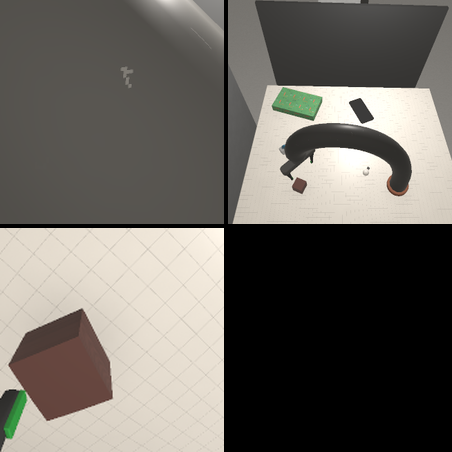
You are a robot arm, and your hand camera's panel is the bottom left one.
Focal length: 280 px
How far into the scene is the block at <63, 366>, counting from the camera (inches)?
5.8 in

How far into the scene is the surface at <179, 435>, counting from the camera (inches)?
9.2 in

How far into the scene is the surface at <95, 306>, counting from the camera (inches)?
7.0 in

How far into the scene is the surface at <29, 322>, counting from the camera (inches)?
7.1 in

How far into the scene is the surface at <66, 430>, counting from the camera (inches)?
8.8 in

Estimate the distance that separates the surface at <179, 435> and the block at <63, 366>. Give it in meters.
0.139 m

